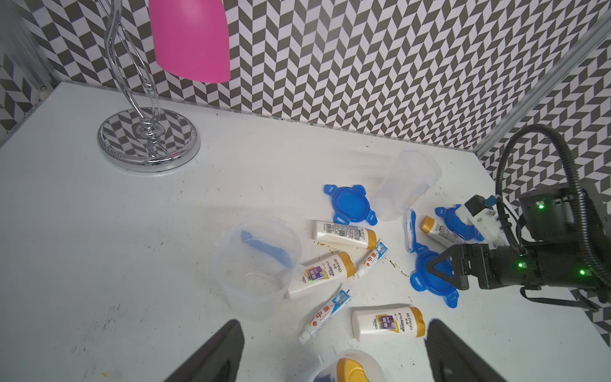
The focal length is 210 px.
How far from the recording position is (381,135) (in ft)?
2.270

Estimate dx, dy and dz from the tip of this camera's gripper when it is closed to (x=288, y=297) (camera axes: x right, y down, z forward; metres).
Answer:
(-0.054, 0.079, 0.222)

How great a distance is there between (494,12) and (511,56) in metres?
0.145

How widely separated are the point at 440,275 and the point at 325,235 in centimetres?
21.0

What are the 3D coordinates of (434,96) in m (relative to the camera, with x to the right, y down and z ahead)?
(0.320, -0.294, 0.622)

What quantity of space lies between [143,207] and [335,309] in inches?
13.36

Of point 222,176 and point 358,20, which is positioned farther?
point 358,20

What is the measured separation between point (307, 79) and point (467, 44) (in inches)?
15.88

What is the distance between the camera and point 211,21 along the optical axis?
244mm

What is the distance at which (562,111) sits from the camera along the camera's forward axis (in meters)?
0.613

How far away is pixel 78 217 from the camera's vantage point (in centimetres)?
30.6

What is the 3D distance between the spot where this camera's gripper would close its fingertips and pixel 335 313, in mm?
255

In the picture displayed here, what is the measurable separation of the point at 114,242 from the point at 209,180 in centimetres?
15.8

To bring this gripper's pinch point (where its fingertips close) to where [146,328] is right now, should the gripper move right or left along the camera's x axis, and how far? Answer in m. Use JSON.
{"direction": "left", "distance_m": 0.220}

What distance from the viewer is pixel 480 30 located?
51.4 cm

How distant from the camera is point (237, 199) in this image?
15.73 inches

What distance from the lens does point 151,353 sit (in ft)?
0.824

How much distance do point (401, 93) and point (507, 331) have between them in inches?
22.35

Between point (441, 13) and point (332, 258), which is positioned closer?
point (332, 258)

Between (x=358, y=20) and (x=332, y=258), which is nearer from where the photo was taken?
(x=332, y=258)

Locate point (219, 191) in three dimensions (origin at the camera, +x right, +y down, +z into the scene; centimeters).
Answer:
(-19.6, -2.3, 39.7)

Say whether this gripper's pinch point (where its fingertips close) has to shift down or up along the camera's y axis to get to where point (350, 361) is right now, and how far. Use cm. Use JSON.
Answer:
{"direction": "down", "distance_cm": 8.7}

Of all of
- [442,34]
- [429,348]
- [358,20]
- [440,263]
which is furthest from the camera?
[442,34]

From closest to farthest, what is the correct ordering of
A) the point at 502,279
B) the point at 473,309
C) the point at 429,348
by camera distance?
the point at 429,348 < the point at 502,279 < the point at 473,309

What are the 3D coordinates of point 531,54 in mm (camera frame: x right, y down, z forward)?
(555, -383, 576)

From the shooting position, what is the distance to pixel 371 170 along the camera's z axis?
22.00 inches

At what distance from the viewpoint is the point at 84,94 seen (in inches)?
16.96
